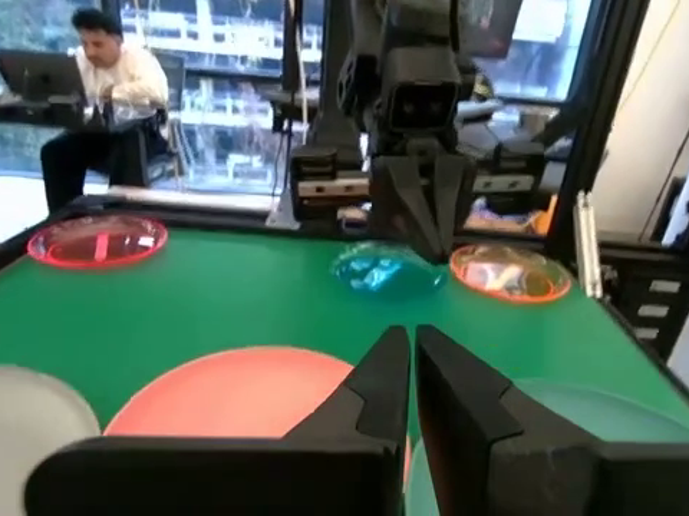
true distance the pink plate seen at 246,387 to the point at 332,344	4.5 in.
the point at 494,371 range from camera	3.0 in.
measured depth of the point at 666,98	124.4 in.
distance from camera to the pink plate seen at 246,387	15.1 in.
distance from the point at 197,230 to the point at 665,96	143.7 in.
